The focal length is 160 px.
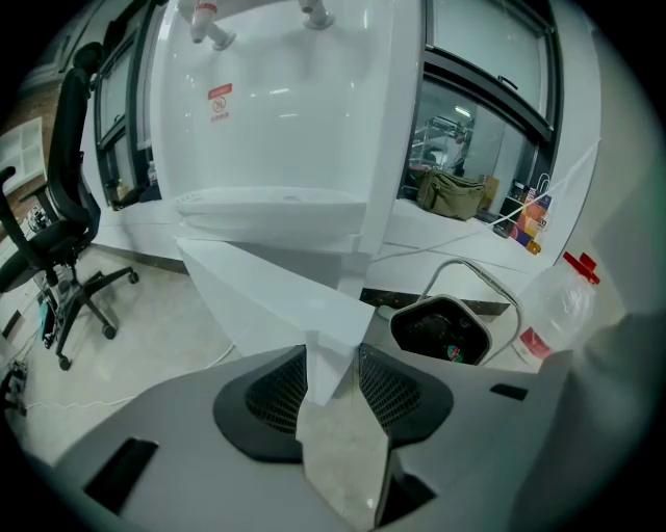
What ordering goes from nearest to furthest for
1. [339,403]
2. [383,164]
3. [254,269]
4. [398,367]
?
[398,367] → [383,164] → [254,269] → [339,403]

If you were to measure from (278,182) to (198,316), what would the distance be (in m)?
0.633

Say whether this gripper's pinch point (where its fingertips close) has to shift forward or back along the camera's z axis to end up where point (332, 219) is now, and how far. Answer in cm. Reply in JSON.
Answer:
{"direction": "forward", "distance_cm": 2.9}

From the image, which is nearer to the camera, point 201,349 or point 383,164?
point 383,164

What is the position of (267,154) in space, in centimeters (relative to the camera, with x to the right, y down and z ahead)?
(-6.8, -12.1, 13.9)

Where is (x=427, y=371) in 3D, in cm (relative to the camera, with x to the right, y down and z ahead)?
(4.7, 5.2, 6.1)

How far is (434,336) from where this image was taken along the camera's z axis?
362mm

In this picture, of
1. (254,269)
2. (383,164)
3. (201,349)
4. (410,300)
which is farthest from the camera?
(410,300)

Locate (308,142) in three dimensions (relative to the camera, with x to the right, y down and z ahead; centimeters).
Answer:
(-2.3, -12.5, 13.2)

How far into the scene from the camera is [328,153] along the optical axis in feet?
0.449

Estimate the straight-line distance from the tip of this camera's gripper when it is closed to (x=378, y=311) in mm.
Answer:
542

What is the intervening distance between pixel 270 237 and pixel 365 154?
12.5 cm

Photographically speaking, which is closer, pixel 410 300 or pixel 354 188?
pixel 354 188

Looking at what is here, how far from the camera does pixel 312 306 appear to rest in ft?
0.388

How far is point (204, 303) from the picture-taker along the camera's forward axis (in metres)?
0.533

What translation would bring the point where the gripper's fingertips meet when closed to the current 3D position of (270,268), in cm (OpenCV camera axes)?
(-6.5, -5.2, 2.9)

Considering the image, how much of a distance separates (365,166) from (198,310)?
73.4 cm

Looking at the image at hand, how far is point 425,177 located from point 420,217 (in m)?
0.179

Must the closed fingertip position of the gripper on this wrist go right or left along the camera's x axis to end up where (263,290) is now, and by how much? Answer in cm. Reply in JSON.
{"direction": "left", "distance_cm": 6.5}

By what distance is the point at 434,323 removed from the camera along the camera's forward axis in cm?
39.2

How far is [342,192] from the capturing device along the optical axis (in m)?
0.154

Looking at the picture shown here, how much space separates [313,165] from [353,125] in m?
0.056

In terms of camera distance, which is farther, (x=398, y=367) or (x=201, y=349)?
(x=201, y=349)

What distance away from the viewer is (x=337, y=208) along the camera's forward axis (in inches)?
5.13

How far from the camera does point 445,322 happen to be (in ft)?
1.285

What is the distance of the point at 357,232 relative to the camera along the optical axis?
6.23 inches

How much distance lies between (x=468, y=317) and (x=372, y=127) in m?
0.490
